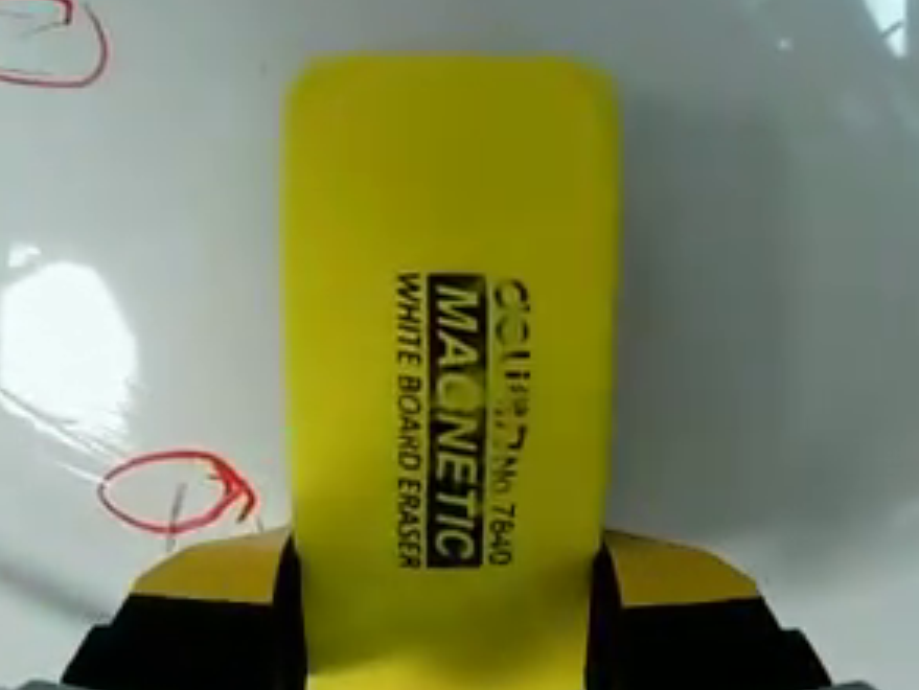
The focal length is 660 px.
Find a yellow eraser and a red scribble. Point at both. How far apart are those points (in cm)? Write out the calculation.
Yellow eraser: at (446, 177), depth ≈ 8.7 cm
Red scribble: at (58, 1), depth ≈ 11.7 cm
Gap in the image plane ≈ 9.4 cm
Depth gap = 11.7 − 8.7 = 3.0 cm
Straight-line distance = √(gap in the image plane² + depth gap²) = √(9.4² + 3.0²) = 9.9 cm
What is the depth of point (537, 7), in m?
0.118
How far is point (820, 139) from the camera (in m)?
0.120
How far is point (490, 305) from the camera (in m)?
0.087
